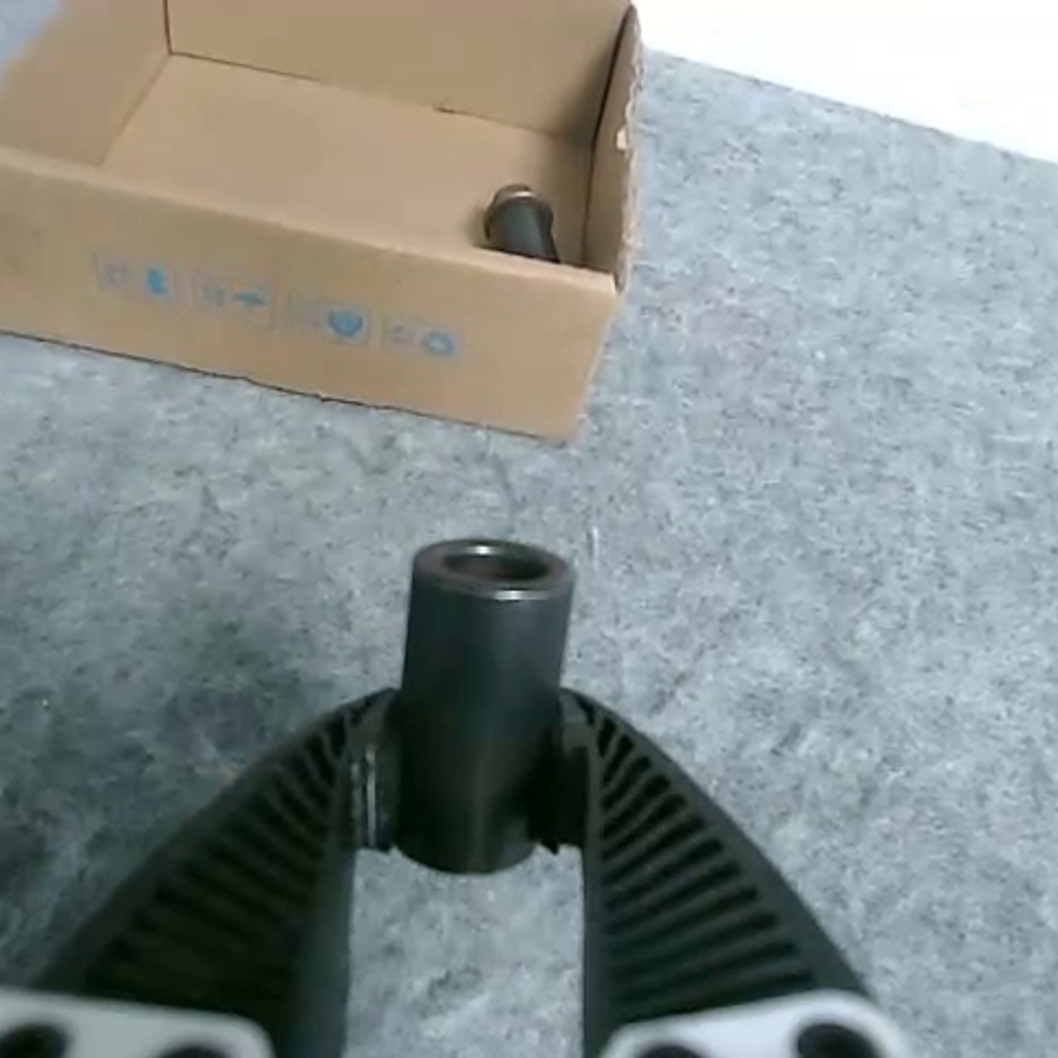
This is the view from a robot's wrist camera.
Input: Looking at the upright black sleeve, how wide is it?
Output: 0.8 inches
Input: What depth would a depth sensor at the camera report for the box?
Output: 9.0 inches
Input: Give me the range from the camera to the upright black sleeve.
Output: 4.6 inches
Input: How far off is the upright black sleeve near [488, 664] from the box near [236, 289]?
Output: 5.7 inches
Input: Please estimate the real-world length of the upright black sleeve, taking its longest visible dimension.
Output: 1.6 inches
